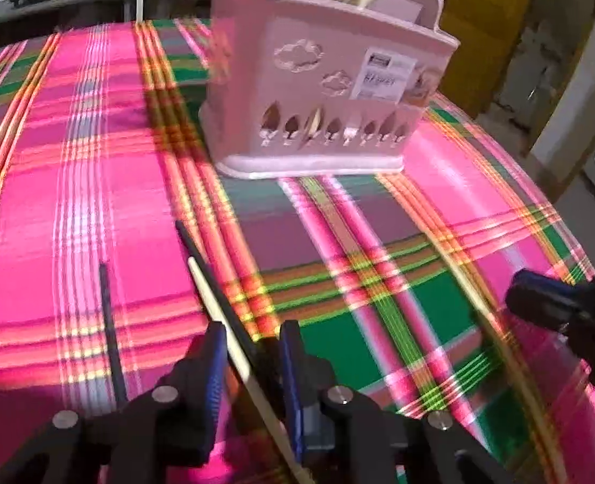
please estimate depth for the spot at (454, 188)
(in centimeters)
25 centimeters
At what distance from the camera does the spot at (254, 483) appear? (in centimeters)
10 centimeters
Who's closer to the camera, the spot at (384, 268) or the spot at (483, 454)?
the spot at (483, 454)
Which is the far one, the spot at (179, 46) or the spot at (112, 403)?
the spot at (179, 46)
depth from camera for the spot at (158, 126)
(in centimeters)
21 centimeters
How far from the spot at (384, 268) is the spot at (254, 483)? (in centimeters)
12 centimeters
